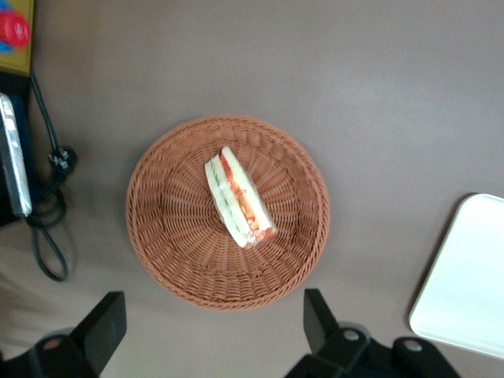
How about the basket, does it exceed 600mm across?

No

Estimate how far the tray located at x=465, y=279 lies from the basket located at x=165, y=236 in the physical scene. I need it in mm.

501

